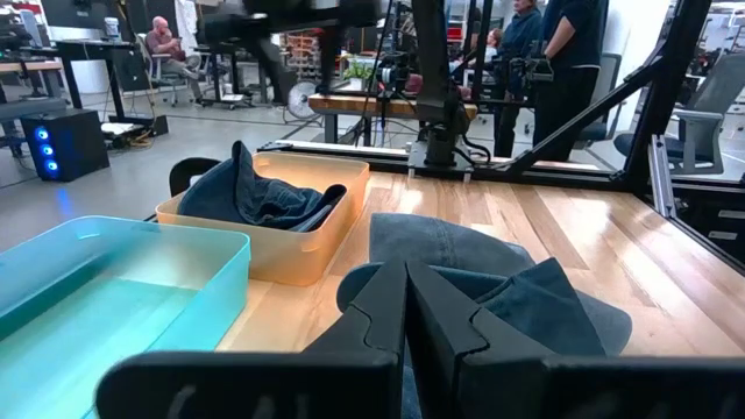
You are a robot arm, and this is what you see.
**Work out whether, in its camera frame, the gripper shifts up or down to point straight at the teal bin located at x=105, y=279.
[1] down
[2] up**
1

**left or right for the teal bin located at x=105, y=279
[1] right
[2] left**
2

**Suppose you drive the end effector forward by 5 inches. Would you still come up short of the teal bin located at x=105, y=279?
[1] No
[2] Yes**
2

